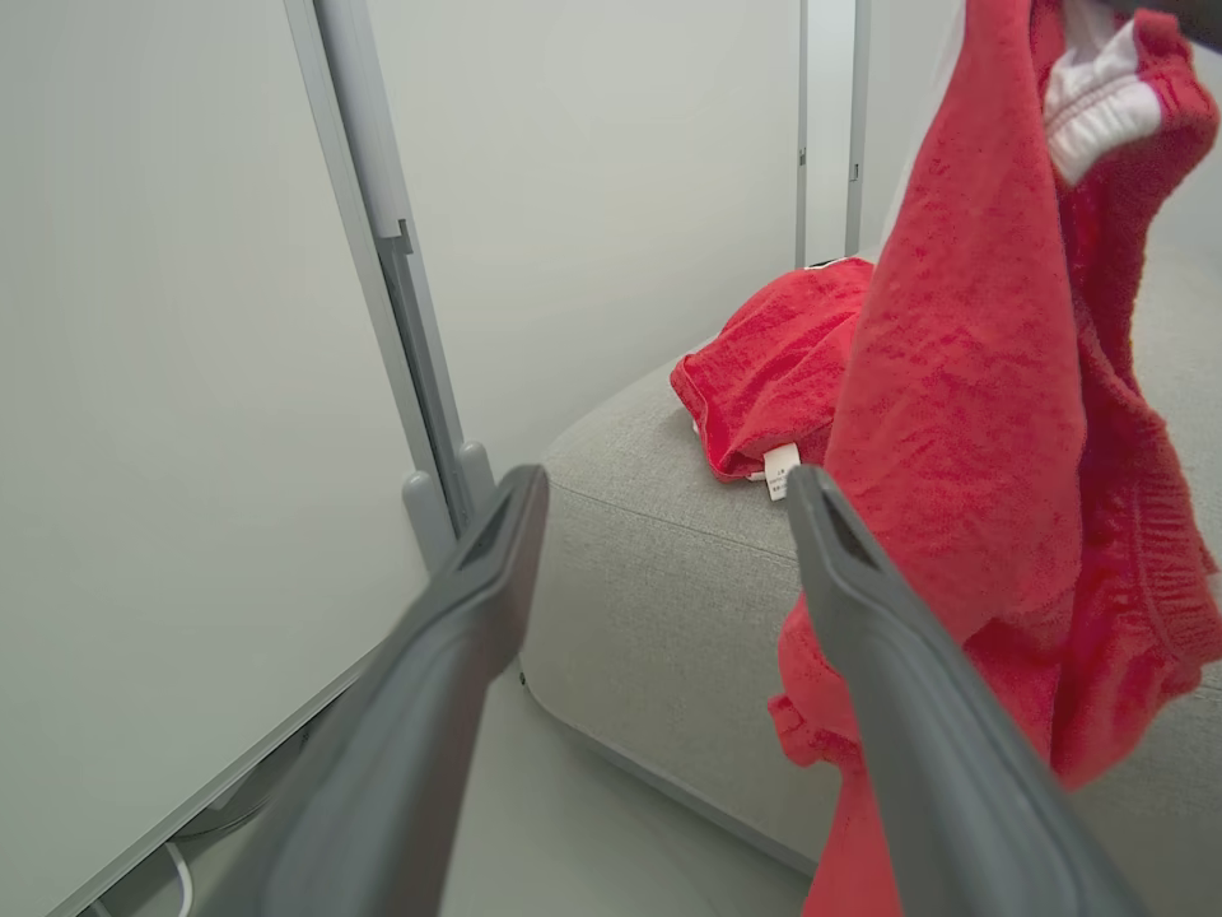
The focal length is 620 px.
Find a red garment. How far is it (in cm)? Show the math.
Position in the image: (774, 369)
Opposite edges: (728, 482), (785, 274)
Size in pixels = sqrt((785 - 728)^2 + (482 - 274)^2) = 216 px
True size: about 14.9 cm
Distance from the camera = focal length * true size / size in pixels = 620 * 14.9 / 216 = 42.8 cm
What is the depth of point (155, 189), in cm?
44.1
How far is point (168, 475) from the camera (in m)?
0.48
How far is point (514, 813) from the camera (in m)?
0.58
